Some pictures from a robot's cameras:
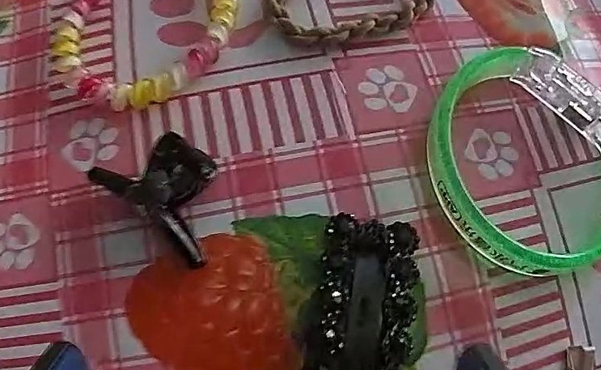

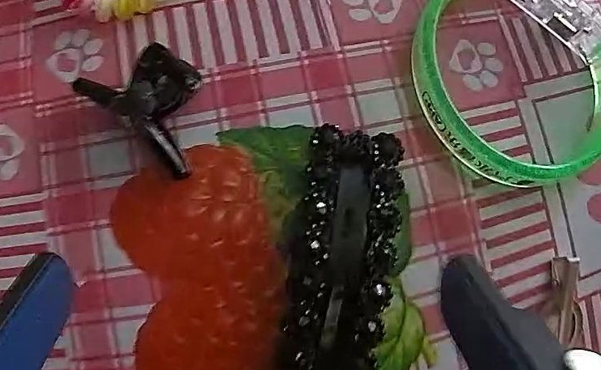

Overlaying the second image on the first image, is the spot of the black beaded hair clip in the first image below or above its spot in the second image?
Below

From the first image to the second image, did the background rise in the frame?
Yes

